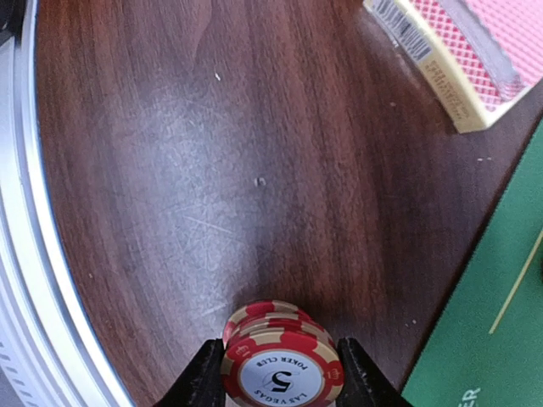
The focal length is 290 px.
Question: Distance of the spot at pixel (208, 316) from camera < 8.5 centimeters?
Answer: no

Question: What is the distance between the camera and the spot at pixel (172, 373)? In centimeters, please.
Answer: 11.4 centimeters

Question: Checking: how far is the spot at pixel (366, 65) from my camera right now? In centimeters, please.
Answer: 9.5 centimeters

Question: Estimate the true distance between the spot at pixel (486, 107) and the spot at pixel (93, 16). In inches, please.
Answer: 6.6 inches

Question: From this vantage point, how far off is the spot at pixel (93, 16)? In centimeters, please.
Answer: 9.6 centimeters

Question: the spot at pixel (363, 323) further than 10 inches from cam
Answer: no

